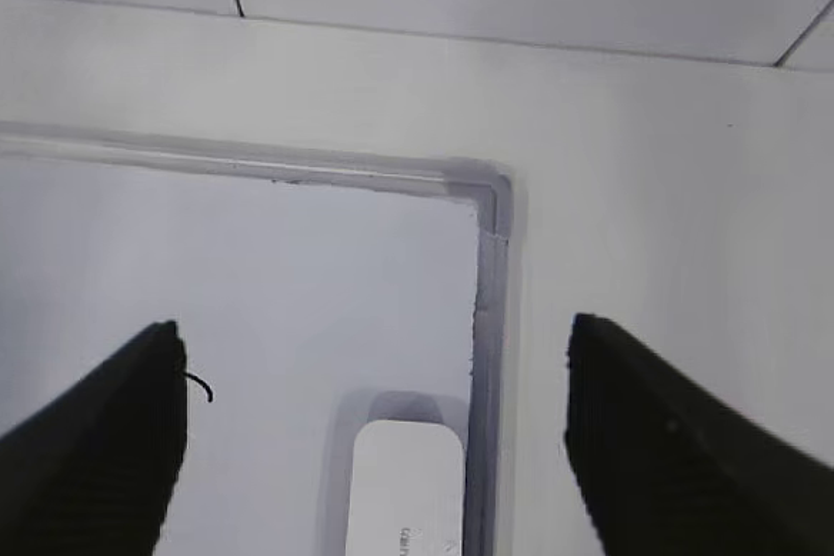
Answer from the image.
remaining stroke from the jaw tips to the white eraser:
18.4 cm
L/R offset from the jaws to the white eraser:
right: 1.9 cm
up/down move to align with the white eraser (tool frame):
down: 25.3 cm
